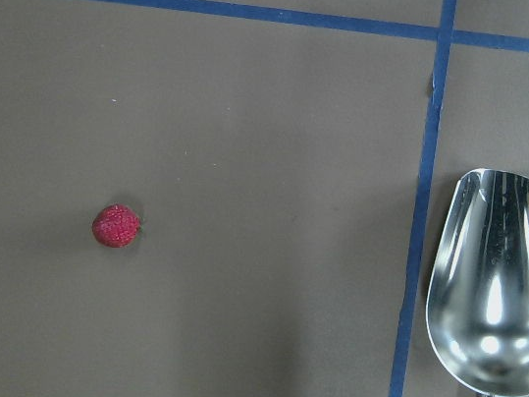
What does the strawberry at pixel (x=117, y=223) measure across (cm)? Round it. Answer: Around 3 cm.
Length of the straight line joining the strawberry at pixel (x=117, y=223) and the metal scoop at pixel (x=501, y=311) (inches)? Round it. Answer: Around 11 in.
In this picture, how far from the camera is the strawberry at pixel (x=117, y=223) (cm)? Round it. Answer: Around 32 cm.
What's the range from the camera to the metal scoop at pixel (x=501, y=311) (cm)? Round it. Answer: Around 31 cm.
